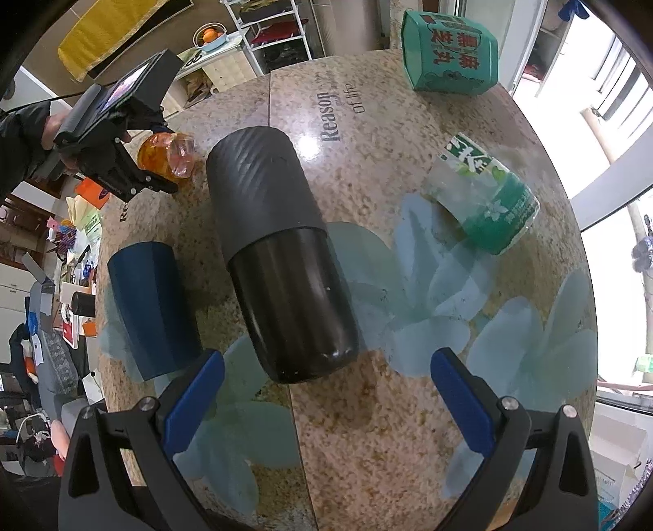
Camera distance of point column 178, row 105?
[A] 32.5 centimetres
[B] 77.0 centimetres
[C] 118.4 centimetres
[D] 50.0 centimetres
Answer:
C
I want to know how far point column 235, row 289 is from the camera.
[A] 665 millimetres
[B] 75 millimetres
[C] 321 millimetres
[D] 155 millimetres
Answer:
D
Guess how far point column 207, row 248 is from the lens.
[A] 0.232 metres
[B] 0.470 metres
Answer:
A
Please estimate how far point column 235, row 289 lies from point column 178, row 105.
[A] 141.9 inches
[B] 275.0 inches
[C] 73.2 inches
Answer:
C
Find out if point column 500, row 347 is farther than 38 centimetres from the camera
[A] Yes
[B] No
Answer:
B
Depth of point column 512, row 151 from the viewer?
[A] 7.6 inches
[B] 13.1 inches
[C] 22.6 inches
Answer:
A
